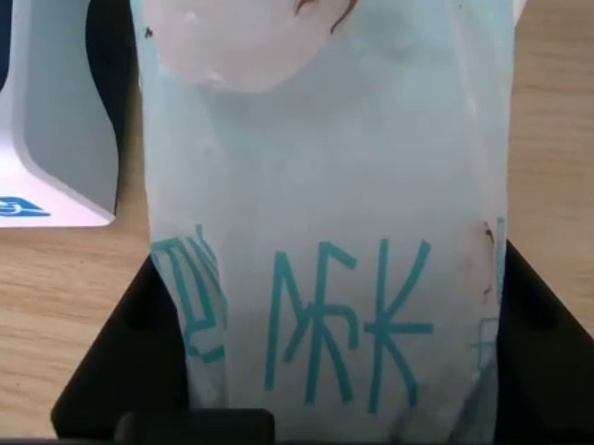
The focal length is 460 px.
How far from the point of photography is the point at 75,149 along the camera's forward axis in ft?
0.416

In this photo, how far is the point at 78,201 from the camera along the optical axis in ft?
0.433

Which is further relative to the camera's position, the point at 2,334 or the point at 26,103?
the point at 2,334

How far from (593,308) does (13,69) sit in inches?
7.00

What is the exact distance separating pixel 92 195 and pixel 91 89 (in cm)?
3.1

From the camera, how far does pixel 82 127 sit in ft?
0.426

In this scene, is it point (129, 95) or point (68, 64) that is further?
point (129, 95)

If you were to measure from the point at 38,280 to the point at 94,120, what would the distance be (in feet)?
0.205

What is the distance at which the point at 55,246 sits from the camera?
16.0 cm

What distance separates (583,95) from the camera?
0.527 ft

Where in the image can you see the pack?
[330,125]

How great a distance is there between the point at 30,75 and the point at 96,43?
3.4 cm

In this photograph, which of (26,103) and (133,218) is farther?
(133,218)

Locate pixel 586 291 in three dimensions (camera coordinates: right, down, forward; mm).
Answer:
(93, 22, 150)

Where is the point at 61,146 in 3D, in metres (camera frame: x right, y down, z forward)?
(-0.062, -0.020, 0.121)

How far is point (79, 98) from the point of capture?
0.128 meters

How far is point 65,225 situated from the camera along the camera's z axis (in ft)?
0.496

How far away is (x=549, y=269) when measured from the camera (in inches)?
5.99
